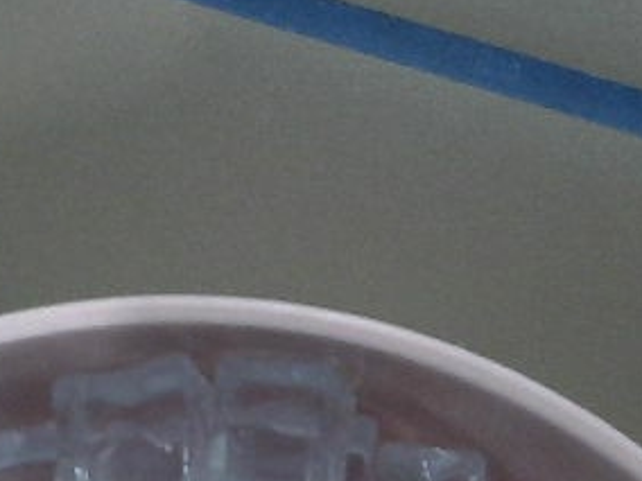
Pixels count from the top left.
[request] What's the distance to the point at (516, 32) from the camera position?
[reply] 0.233m
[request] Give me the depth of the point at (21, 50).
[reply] 0.227m
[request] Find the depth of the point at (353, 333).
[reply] 0.135m
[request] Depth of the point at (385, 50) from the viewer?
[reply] 0.231m
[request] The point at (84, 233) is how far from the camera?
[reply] 0.227m
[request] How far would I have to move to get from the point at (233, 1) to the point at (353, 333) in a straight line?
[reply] 0.118m
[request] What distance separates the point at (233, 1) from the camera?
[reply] 0.230m
